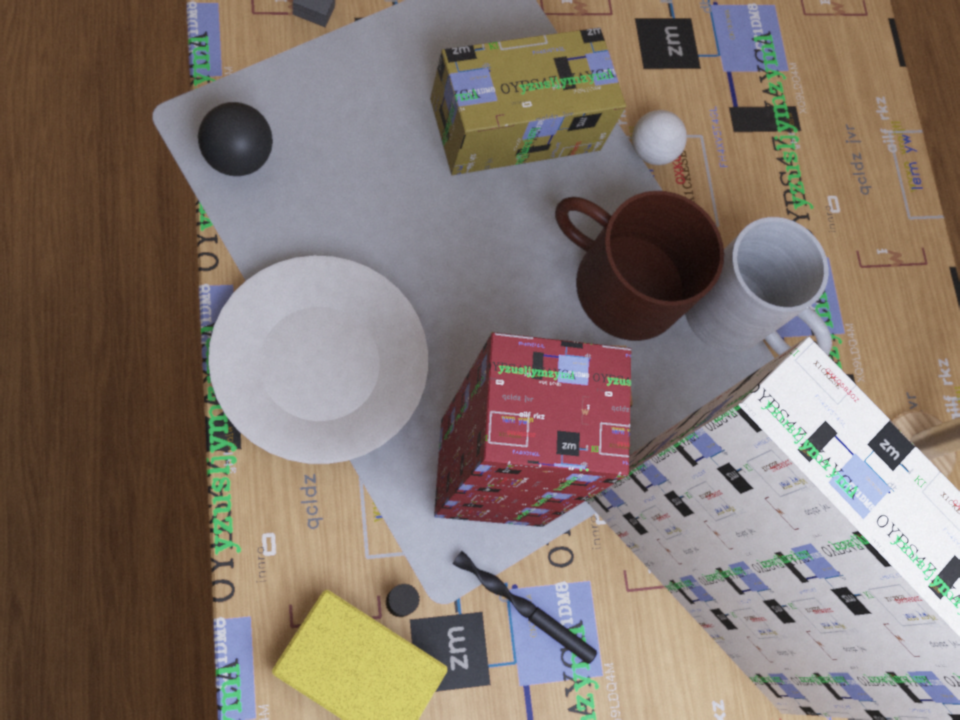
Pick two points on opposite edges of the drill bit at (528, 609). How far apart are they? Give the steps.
Physical size ~ 11.3 cm
Endpoints: (456, 557), (594, 658)
Size in pixels = sqrt((594 - 456)**2 + (658 - 557)**2) = 171 px
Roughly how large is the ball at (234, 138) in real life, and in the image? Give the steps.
Physical size ~ 5.0 cm
Endpoints: (208, 112), (261, 165)
Size in pixels = sqrt((261 - 208)**2 + (165 - 112)**2) = 75 px
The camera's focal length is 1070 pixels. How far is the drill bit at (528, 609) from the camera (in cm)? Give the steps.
Distance from the camera = focal length * physical size / size in pixels = 1070 * 11.3 / 171 = 70.7 cm
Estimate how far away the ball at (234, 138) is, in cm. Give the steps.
Distance from the camera = focal length * physical size / size in pixels = 1070 * 5.0 / 75 = 71.3 cm
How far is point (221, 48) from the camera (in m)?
0.805
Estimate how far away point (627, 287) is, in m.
0.717
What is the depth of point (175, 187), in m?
1.622
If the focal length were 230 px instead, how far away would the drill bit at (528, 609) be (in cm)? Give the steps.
Distance from the camera = focal length * physical size / size in pixels = 230 * 11.3 / 171 = 15.2 cm
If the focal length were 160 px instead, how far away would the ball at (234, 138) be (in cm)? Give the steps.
Distance from the camera = focal length * physical size / size in pixels = 160 * 5.0 / 75 = 10.7 cm
